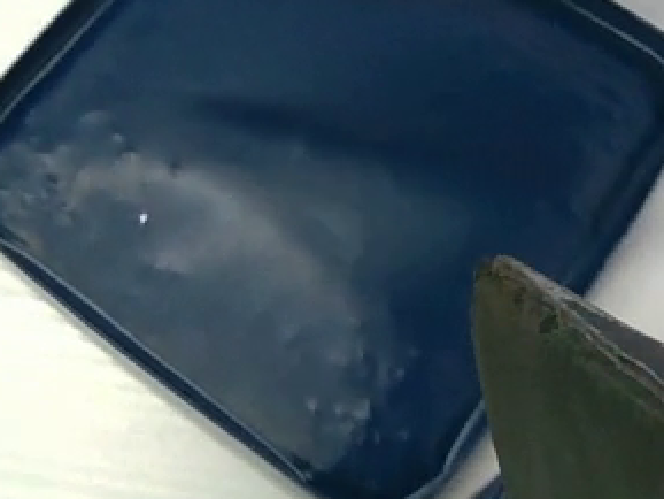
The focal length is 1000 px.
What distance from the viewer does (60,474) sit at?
28.4 centimetres

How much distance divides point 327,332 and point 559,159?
93 millimetres

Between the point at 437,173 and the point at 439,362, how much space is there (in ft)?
0.198

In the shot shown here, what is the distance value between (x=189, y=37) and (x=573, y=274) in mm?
146

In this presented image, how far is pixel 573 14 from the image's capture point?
0.341 meters

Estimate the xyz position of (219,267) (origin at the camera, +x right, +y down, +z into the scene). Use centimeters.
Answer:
(-3.5, 0.5, 30.6)

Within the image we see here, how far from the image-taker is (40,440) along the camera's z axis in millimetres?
287

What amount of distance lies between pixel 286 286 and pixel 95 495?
3.23 inches

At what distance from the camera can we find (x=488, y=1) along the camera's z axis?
0.342 m

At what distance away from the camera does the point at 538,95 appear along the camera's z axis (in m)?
0.330

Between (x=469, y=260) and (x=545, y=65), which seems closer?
(x=469, y=260)

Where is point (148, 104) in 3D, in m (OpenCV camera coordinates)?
(-0.061, -0.048, 0.324)

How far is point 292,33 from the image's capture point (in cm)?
33.6

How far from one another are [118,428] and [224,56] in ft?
0.418

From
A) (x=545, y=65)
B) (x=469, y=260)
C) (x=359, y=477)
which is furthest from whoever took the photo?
(x=545, y=65)

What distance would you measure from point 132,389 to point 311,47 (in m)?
0.128

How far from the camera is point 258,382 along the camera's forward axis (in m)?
0.294

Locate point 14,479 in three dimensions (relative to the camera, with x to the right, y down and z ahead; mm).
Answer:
(-92, 66, 283)

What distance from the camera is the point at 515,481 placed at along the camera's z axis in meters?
0.134

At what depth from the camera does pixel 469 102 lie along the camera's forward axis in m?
0.328

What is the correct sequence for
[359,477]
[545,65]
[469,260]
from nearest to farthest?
1. [359,477]
2. [469,260]
3. [545,65]
